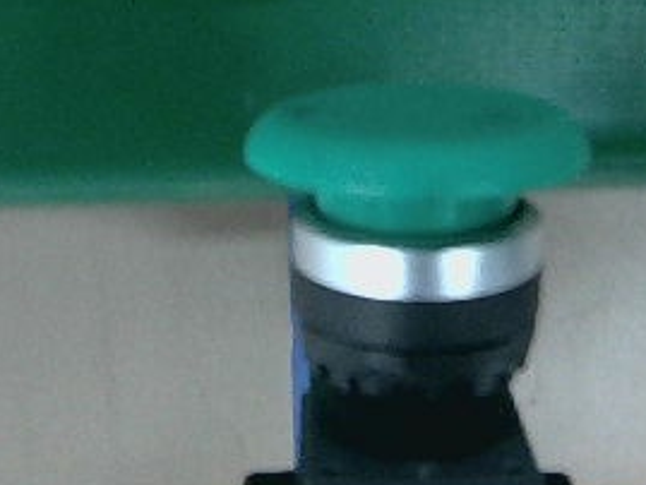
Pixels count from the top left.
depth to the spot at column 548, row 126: 0.135 m
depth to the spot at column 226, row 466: 0.290 m
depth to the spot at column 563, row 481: 0.157 m
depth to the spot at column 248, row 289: 0.279 m
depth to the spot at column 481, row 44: 0.196 m
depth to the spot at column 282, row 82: 0.195 m
